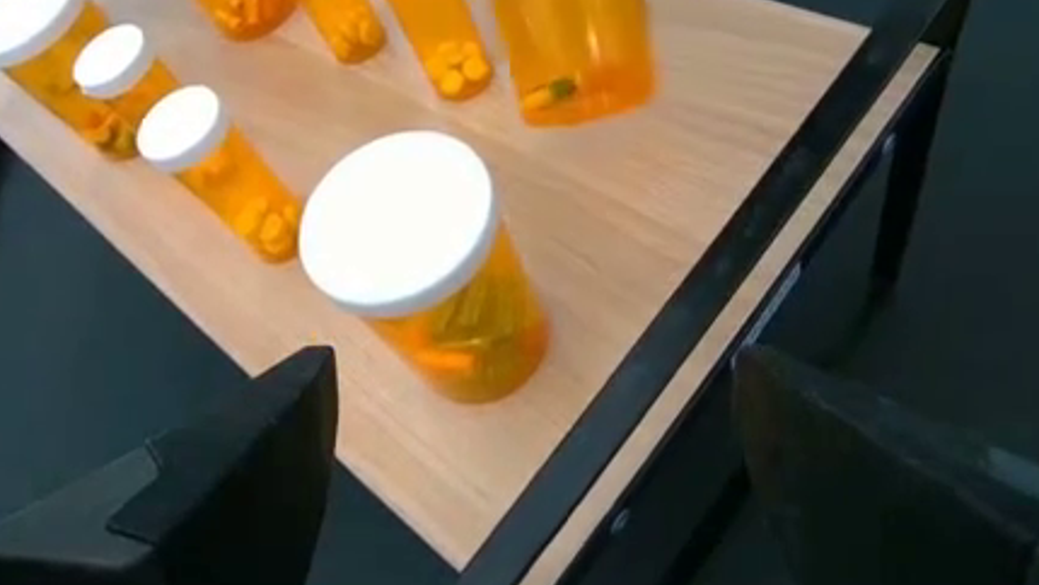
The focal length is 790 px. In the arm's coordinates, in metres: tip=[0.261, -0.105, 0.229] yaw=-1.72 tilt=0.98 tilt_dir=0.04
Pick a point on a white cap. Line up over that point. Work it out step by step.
White cap: at (399, 221)
Spot straight below the gripper: (592, 511)
Offset right in the picture ~ -0.030 m
Offset up in the picture ~ 0.054 m
Picture right, in the arm's axes = (cos(yaw), sin(yaw)) = (cos(-1.72), sin(-1.72)) = (-0.149, -0.989)
Picture up, in the arm's axes = (-sin(yaw), cos(yaw)) = (0.989, -0.149)
Move = offset right * picture right + offset up * picture up = -0.030 * (-0.149, -0.989) + 0.054 * (0.989, -0.149) = (0.058, 0.022) m
Goal = tip + move = (0.261, -0.105) + (0.058, 0.022) = (0.319, -0.083) m
Distance to move = sqrt(0.058**2 + 0.022**2) = 0.062 m
Lined up to begin with (within 0.02 m)? 0.062 >= 0.02, so no
